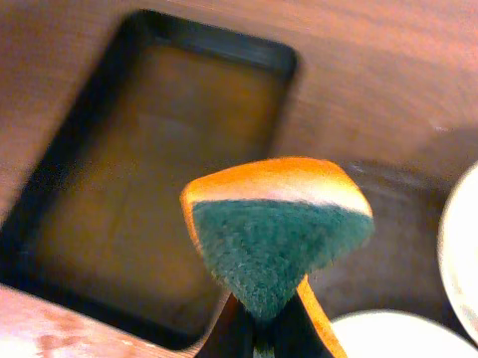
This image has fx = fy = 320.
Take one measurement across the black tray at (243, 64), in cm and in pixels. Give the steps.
Actual span ≈ 28.8 cm
Edge pixels: (90, 316), (205, 25)
Span in the image = √((205 - 90)² + (316 - 25)²) = 313 px
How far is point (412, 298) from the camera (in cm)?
26.7
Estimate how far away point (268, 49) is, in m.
0.32
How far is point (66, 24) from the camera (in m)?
0.37
